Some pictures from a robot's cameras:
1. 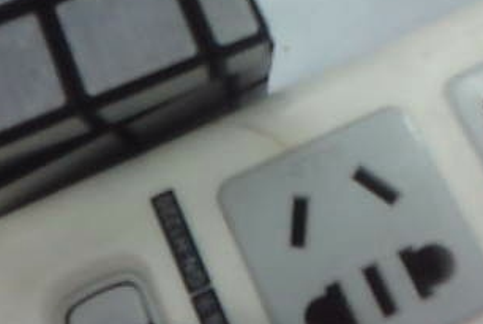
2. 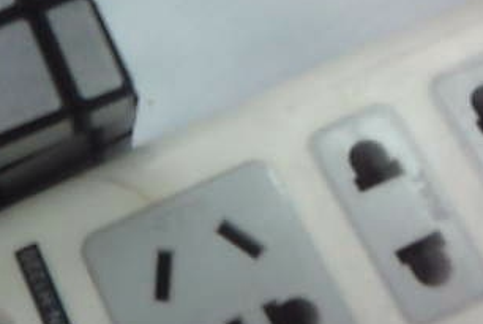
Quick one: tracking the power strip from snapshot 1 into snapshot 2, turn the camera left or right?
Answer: left
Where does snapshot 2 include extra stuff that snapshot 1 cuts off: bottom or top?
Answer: top
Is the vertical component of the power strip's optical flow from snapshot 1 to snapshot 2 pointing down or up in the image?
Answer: down
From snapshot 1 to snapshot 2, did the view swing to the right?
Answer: yes
